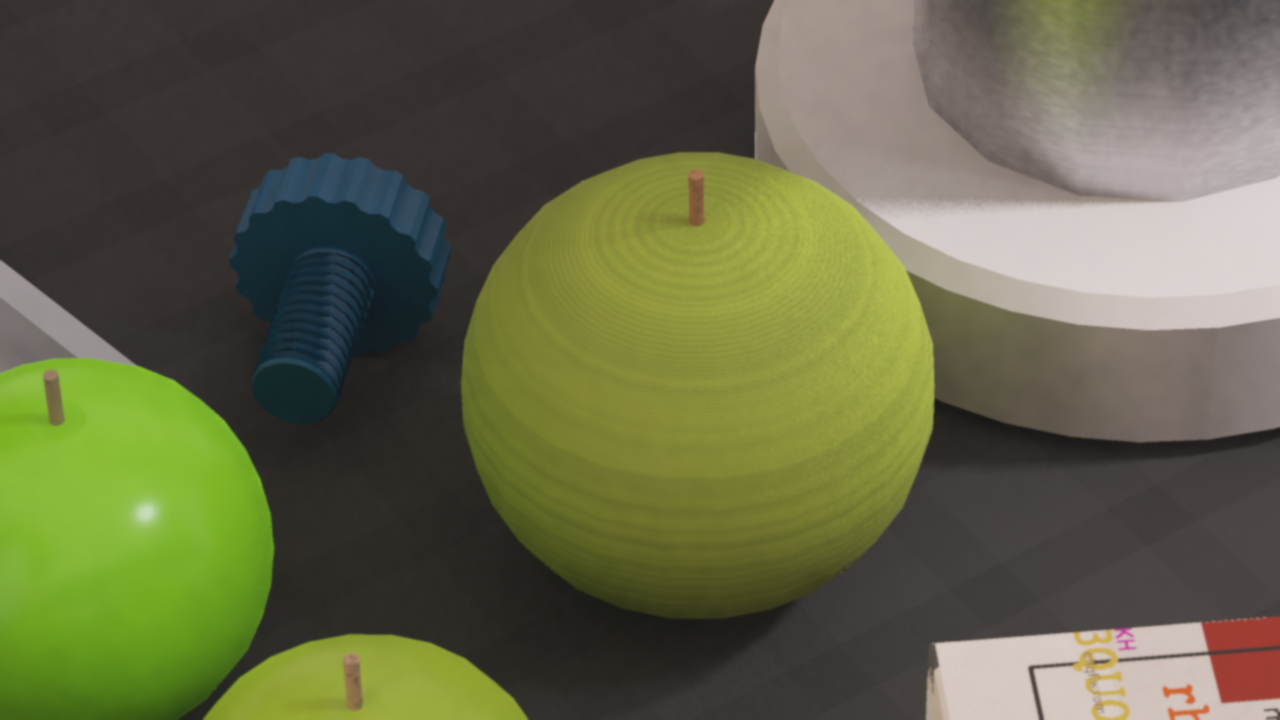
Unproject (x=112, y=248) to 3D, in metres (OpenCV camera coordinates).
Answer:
(-0.099, -0.021, 0.857)

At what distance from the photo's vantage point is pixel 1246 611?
78.3 centimetres

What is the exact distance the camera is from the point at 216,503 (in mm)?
737

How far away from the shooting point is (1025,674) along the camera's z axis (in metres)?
0.679

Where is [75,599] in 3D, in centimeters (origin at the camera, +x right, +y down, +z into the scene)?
(-9.0, 3.8, 72.4)

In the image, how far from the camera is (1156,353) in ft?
2.605

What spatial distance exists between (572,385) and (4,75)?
0.202m

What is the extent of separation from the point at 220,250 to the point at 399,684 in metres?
0.178

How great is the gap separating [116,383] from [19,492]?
2.8 centimetres

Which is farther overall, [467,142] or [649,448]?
[467,142]

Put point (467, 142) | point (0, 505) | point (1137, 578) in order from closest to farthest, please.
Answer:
point (0, 505)
point (1137, 578)
point (467, 142)

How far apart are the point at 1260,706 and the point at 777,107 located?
0.197 m

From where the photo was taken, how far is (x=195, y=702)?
2.463 feet

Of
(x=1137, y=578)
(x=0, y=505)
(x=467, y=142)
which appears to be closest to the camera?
(x=0, y=505)

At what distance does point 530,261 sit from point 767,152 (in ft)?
0.305

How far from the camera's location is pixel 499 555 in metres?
0.796

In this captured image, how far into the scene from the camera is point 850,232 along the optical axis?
75.6 cm

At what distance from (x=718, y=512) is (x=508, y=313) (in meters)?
0.049

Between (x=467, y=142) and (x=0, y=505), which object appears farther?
(x=467, y=142)

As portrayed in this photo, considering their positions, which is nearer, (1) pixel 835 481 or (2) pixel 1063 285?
(1) pixel 835 481

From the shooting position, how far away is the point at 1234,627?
2.248ft

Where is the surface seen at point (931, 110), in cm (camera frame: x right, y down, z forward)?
(5.3, -4.5, 82.8)

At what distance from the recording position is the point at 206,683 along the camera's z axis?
29.38 inches
